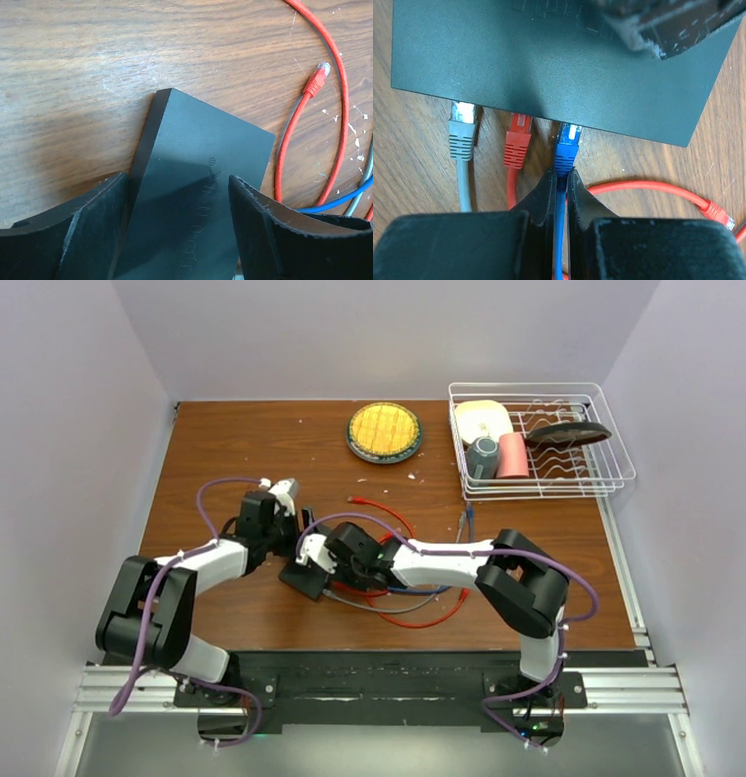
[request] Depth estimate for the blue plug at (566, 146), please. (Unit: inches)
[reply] 5.2
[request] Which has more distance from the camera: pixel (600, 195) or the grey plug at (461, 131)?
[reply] pixel (600, 195)
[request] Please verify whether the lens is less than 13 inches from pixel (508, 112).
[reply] Yes
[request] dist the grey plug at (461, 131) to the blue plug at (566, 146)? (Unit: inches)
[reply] 2.3
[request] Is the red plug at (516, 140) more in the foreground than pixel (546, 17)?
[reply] No
